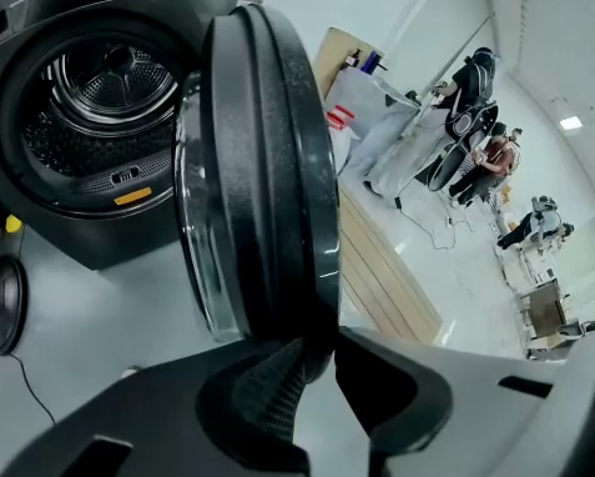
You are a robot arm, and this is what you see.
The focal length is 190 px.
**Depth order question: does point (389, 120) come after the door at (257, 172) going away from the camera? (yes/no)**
Yes

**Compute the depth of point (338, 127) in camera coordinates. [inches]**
Roughly 26.2 in

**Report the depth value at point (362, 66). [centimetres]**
Roughly 104.0 cm

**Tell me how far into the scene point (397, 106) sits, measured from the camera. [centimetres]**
Roughly 96.3 cm

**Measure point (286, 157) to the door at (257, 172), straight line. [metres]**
Roughly 0.014 m

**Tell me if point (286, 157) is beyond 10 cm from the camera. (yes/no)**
No

